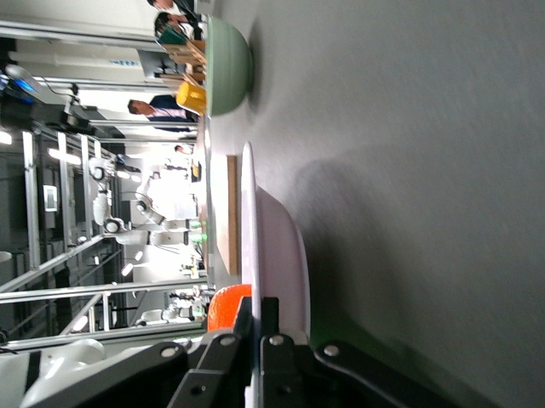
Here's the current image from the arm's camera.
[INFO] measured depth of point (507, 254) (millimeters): 92
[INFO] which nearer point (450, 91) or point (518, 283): point (518, 283)
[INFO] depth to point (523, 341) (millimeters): 88
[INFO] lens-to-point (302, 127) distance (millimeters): 254
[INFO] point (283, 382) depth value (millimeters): 91
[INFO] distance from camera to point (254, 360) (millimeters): 142
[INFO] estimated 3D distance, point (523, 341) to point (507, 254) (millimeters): 23
